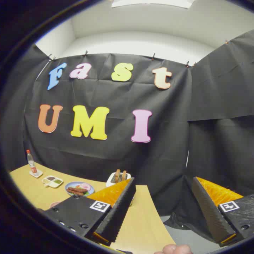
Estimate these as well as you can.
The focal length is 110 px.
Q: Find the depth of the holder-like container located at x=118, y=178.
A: ~567 mm
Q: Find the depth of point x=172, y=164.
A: ~904 mm
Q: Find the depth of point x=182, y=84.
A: ~989 mm
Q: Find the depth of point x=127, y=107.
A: ~1006 mm
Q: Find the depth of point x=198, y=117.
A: ~810 mm
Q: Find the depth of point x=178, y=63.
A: ~1011 mm
